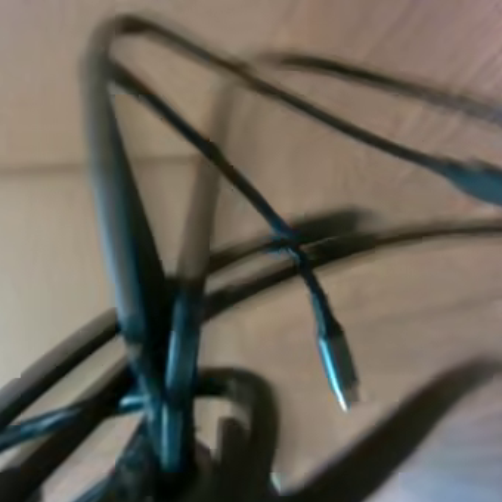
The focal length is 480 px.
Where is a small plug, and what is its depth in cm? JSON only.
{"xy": [483, 179], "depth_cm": 40.2}
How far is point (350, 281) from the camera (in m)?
0.616
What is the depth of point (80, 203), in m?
1.083
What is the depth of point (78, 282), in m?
1.050
